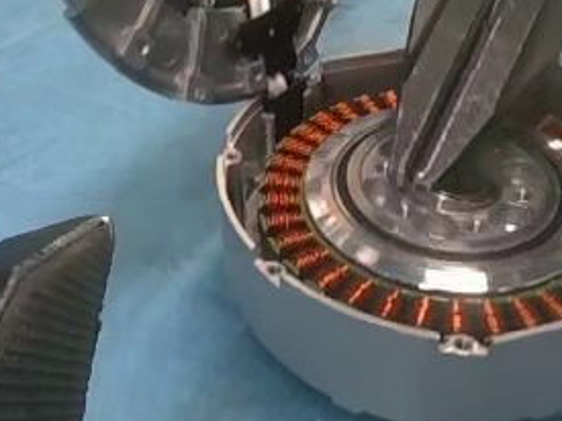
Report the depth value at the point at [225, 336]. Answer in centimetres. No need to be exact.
18 cm
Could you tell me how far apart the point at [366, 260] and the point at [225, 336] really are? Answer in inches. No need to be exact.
2 in
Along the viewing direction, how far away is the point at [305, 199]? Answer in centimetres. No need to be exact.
16 cm
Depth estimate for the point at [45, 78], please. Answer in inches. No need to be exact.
10 in
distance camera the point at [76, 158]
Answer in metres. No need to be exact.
0.23 m
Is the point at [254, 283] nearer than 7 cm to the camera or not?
no
